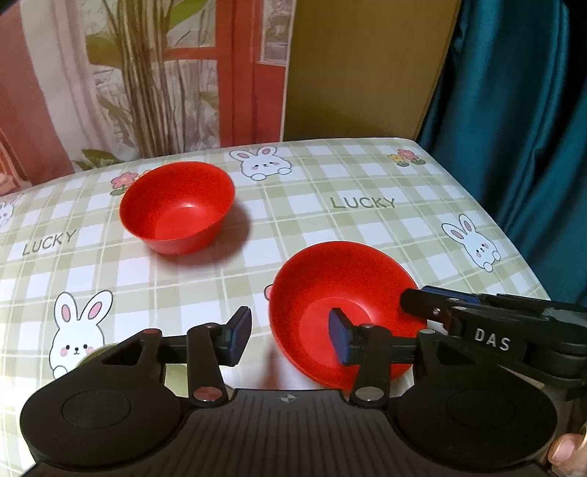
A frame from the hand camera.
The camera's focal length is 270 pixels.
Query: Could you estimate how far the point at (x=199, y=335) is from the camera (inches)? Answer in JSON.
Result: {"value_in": 3.5}
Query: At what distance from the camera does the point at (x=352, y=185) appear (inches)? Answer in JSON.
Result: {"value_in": 13.8}
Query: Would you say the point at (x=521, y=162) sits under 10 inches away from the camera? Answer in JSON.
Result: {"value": false}
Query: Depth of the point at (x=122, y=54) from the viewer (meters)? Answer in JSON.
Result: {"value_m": 0.241}
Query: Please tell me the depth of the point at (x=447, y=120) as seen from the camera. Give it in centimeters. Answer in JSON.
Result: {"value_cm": 45.3}
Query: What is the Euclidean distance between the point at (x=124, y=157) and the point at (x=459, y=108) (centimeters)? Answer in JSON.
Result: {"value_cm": 60.8}
